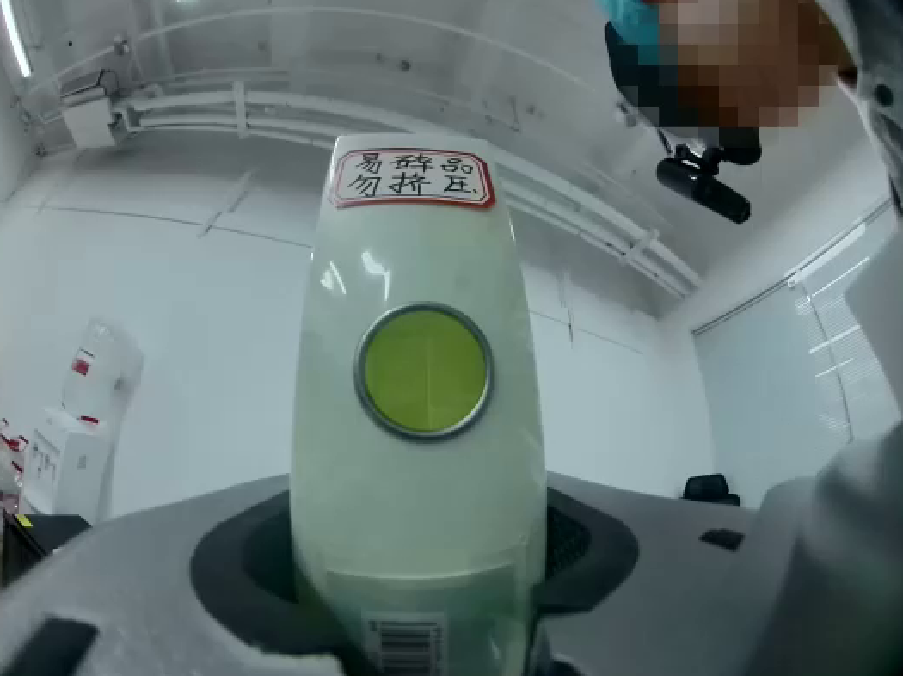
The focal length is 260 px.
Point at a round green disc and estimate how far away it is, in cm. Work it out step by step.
Location: (422, 370)
Opposite edges: (360, 372), (491, 372)
Apparent span = 491 - 360 = 131 px
Real span ~ 4.0 cm
Depth = focal length * real span / apparent span = 260 * 4.0 / 131 = 7.9 cm
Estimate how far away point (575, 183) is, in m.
1.81
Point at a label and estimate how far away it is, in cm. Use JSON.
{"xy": [410, 179], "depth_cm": 10.0}
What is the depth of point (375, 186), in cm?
10.0
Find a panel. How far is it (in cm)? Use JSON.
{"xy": [418, 487], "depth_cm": 6.7}
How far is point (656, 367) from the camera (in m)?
1.76
